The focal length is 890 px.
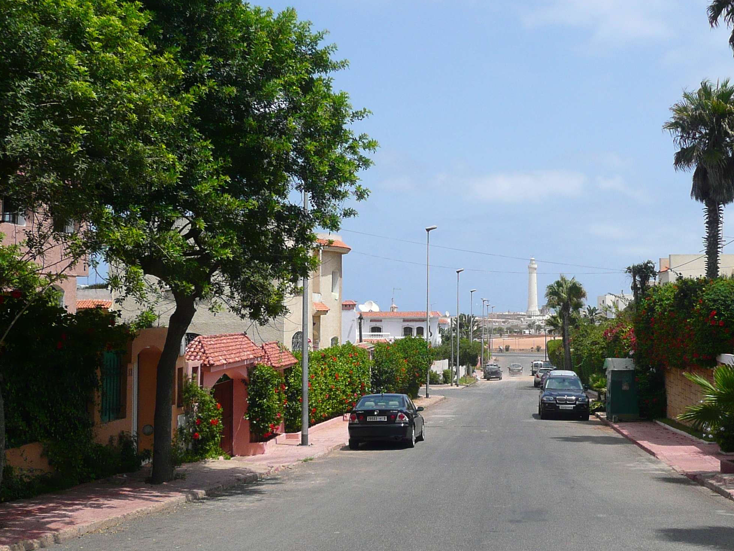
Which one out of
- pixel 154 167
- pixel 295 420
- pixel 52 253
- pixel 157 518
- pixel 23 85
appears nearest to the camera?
pixel 23 85

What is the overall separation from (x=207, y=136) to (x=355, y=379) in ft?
79.2

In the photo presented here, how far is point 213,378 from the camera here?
73.4 ft

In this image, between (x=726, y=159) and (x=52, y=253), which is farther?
(x=726, y=159)

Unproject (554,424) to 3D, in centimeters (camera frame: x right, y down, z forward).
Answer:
(757, 603, 3534)

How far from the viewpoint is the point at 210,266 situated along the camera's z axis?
15.2 m

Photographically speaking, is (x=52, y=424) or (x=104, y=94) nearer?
(x=104, y=94)

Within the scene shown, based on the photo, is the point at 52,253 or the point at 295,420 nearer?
the point at 52,253

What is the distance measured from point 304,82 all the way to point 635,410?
24381 mm

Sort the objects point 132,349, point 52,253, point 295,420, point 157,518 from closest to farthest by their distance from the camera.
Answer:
1. point 157,518
2. point 132,349
3. point 52,253
4. point 295,420

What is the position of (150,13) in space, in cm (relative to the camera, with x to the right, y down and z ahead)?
(-303, -370, 1280)

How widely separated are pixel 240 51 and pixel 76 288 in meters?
16.7

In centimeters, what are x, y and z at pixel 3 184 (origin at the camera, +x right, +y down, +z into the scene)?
(-394, -100, 1008)

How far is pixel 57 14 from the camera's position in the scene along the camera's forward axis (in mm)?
10038

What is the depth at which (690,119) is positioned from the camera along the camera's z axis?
3307 cm

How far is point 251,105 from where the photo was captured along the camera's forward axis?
14.9m

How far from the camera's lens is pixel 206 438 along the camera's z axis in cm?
2136

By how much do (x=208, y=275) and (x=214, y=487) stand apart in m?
4.11

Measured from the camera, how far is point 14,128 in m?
9.49

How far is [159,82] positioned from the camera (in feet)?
39.6

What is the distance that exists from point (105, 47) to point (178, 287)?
4.34 metres

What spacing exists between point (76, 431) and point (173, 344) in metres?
2.16

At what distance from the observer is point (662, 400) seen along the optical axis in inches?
1369
